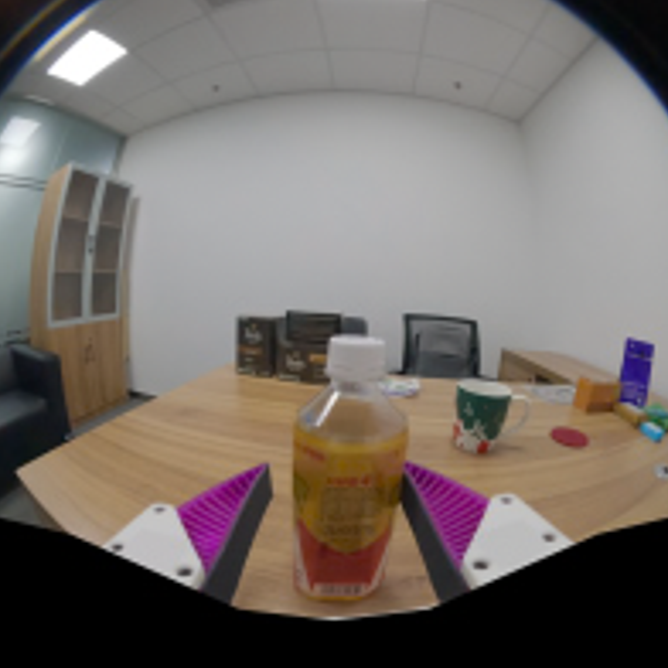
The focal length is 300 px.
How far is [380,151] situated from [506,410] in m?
1.889

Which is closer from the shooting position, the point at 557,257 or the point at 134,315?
the point at 557,257

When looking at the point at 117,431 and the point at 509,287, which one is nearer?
the point at 117,431

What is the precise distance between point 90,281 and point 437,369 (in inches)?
89.21

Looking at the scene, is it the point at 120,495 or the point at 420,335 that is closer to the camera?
the point at 120,495

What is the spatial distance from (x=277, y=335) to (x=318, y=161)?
1.548 meters

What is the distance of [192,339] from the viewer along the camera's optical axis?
1.986m

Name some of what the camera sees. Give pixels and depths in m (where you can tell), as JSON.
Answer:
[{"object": "purple upright card", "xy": [635, 369]}, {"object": "clear plastic bottle", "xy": [345, 482]}, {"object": "wooden cabinet", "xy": [83, 284]}, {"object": "long conference table", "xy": [158, 448], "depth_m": 0.335}, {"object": "round red coaster-like disc", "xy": [570, 437], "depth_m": 0.385}]

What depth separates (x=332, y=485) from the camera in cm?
11.8

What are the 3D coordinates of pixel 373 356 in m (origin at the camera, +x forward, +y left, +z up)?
(0.128, -0.017, -0.009)

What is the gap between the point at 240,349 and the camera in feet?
2.337

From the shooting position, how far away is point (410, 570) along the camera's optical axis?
6.95 inches

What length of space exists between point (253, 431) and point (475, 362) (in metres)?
1.322

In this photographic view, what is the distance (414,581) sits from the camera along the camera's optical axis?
0.538 feet

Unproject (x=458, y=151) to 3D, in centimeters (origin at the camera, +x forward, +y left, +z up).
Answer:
(164.2, -85.4, 128.0)

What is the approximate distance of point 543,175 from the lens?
4.725 feet

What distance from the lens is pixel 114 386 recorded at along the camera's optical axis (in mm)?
1881

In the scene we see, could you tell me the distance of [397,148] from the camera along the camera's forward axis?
168.5 cm
